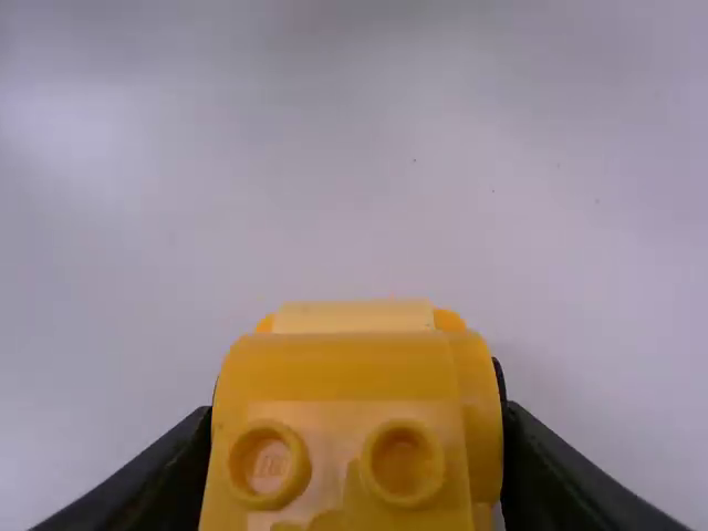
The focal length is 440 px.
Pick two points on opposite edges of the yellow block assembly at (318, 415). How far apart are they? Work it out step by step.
Actual size ~ 5.1 cm
Edges: (212, 415), (500, 415)
Apparent size = 500 - 212 = 288 px
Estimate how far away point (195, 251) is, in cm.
14.4
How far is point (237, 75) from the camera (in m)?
0.193
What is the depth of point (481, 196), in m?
0.147
